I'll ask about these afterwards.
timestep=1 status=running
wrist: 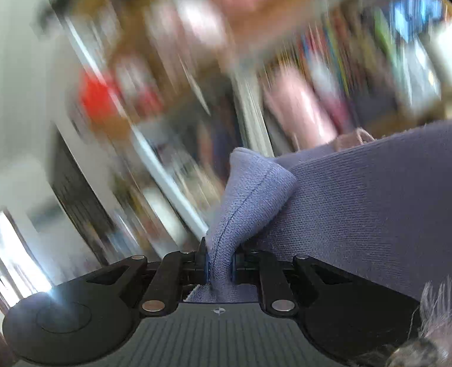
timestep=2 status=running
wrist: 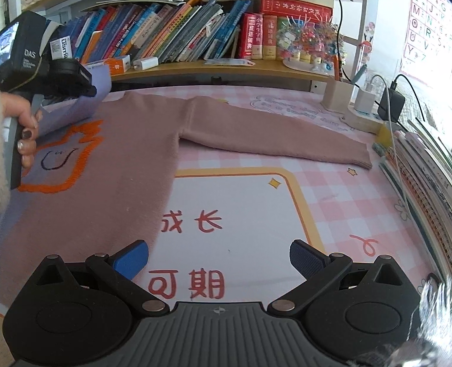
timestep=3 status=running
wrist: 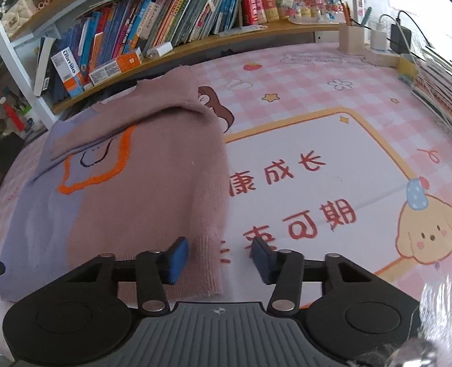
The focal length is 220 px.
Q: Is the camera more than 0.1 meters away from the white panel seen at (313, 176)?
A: Yes
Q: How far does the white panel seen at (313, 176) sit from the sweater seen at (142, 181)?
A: 0.178 meters
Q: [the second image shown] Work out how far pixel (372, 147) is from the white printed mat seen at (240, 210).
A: 0.289 meters
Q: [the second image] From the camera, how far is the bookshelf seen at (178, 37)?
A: 0.473 meters
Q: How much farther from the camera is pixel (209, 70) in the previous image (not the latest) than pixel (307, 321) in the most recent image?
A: 0.441 meters
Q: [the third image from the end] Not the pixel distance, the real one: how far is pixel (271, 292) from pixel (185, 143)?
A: 0.514 meters
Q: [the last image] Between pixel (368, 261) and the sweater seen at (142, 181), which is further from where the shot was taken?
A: The sweater seen at (142, 181)
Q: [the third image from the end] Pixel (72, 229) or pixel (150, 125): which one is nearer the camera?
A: Pixel (150, 125)
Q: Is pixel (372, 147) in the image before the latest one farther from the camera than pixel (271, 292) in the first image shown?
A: Yes
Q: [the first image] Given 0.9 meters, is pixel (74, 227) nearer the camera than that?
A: No
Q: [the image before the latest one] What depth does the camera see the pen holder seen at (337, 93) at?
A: 0.394 meters
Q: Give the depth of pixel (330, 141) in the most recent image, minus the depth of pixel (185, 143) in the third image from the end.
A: -0.321 meters
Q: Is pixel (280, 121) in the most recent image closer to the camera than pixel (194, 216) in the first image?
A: Yes
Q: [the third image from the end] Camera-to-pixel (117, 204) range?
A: 1.104 meters
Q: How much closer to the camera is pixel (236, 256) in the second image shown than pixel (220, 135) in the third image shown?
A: 0.069 meters
